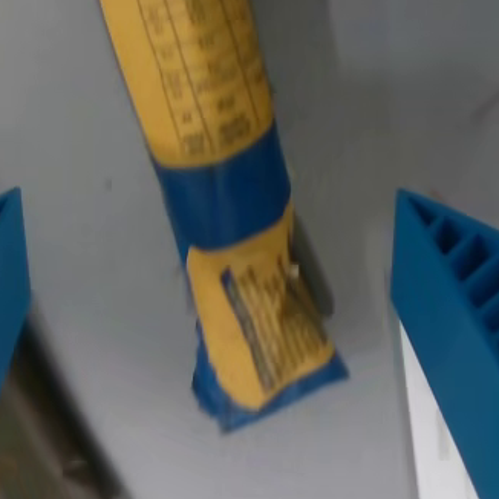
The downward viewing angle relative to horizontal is 63°.
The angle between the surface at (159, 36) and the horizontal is 20°.
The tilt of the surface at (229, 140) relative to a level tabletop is 20°.
